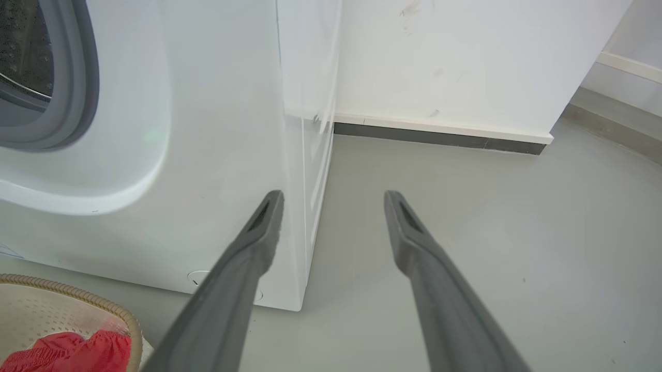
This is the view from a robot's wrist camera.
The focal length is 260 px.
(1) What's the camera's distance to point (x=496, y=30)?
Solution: about 60 cm
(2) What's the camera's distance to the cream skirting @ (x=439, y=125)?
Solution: about 77 cm
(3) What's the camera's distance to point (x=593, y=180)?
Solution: about 73 cm
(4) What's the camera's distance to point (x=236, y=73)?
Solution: about 15 cm
